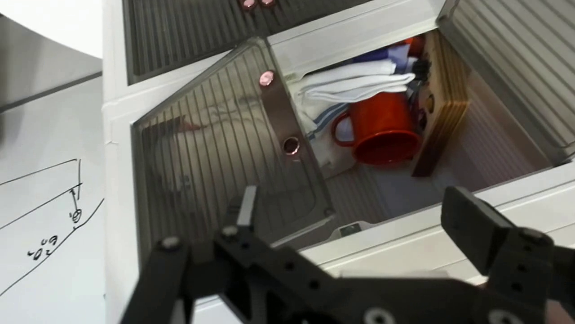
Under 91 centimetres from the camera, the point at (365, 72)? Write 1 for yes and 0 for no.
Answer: 1
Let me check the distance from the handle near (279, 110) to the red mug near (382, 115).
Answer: 18.2 centimetres
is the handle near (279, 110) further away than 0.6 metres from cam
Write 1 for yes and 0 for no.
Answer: 0
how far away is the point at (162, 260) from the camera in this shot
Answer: 10.1 centimetres
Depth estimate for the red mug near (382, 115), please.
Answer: 43.2 centimetres
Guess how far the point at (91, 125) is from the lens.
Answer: 84.0 centimetres
